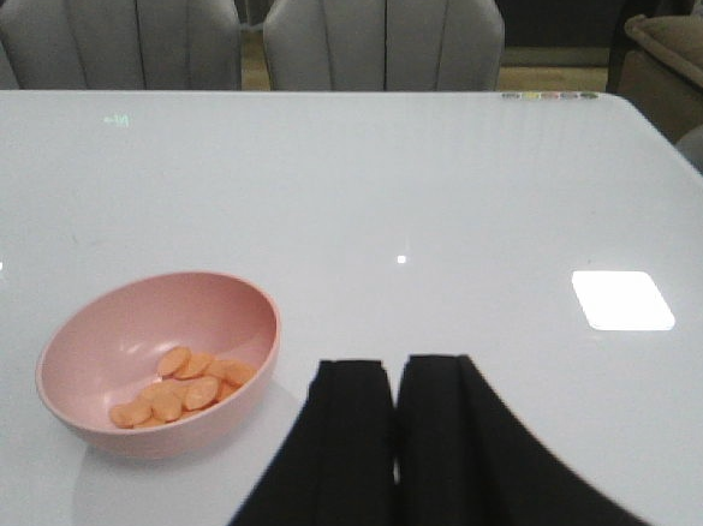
- distance left right from fingers to the bowl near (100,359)?
- Left 18.1 cm
- Looking down the gripper's axis, how far ahead of the tips is the bowl?
- 22.6 cm
